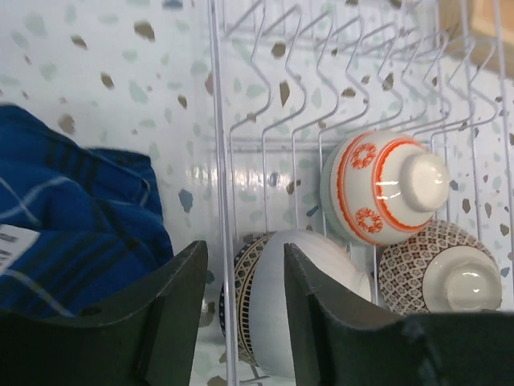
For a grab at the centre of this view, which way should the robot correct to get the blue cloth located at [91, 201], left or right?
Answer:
left
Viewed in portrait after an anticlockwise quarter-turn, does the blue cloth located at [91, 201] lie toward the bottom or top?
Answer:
bottom
